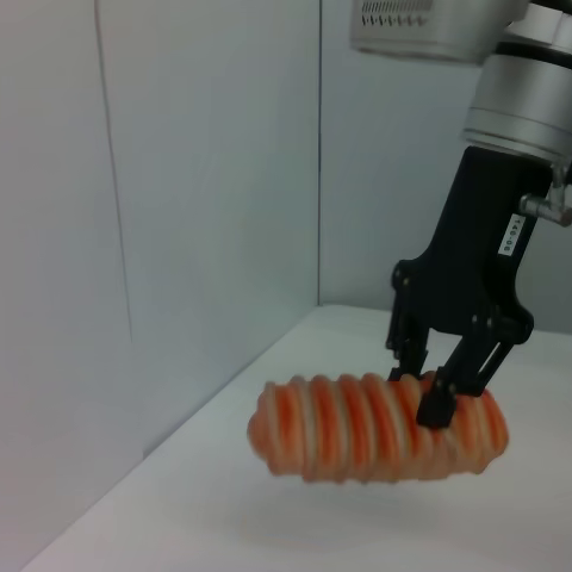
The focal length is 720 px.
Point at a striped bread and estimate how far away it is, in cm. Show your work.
Position in the image: (378, 427)
Edge pixels: (376, 374), (378, 481)
Size in pixels = sqrt((378 - 376)^2 + (481 - 374)^2) = 107 px
Physical size: about 6.4 cm
Distance = focal length * physical size / size in pixels = 720 * 6.4 / 107 = 43.1 cm
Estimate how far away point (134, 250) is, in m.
0.593
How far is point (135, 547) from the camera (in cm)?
53.3
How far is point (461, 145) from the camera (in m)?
0.859
